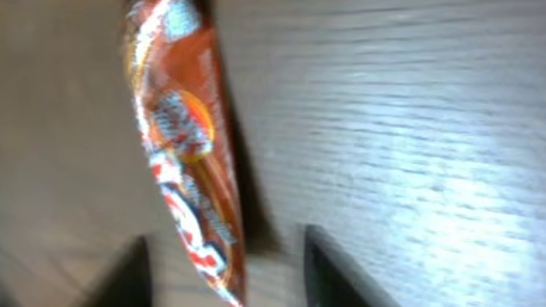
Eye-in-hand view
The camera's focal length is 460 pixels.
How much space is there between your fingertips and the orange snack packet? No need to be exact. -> The distance from the fingertips to the orange snack packet is 10 cm.
